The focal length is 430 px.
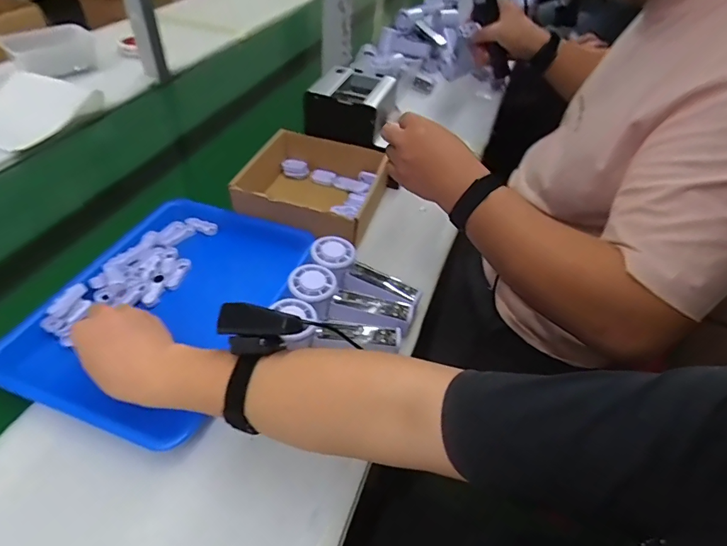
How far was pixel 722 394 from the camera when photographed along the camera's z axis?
0.706ft

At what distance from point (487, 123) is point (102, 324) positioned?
3.496 feet

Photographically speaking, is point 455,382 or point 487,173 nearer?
point 455,382

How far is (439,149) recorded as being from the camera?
489 millimetres

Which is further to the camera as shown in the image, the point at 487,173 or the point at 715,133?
the point at 487,173

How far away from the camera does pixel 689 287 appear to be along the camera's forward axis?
1.240ft

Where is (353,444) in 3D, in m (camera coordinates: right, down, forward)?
(-0.008, 0.134, 0.337)

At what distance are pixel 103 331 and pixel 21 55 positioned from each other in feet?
2.990

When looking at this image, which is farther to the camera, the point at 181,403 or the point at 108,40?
the point at 108,40

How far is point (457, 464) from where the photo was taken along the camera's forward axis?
294 mm

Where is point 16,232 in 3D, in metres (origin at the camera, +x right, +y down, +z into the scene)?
(-0.620, -0.072, 0.767)

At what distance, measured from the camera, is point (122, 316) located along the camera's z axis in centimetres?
42.5

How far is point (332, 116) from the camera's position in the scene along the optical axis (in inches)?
27.86

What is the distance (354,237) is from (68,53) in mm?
894

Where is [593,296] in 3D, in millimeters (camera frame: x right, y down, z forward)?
(229, 23, 428)

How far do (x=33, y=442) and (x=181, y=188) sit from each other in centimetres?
92.4

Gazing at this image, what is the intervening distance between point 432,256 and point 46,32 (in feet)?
3.388

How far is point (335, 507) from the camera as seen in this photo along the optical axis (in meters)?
0.393

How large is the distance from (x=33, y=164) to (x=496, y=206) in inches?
32.55

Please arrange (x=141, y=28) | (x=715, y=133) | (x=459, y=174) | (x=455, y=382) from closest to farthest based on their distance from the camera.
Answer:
(x=455, y=382)
(x=715, y=133)
(x=459, y=174)
(x=141, y=28)

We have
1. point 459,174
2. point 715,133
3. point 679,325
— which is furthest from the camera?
point 459,174

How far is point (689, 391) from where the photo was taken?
0.228 meters

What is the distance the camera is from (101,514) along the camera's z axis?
37.4cm
